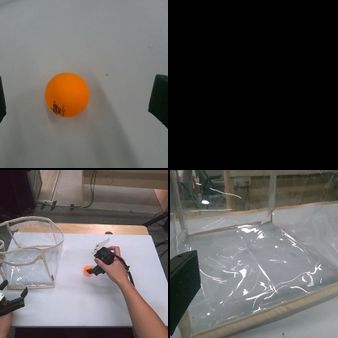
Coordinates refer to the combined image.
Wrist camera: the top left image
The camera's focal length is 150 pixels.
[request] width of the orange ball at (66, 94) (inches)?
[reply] 1.5 in
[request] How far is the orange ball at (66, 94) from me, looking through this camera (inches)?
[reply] 4.8 in
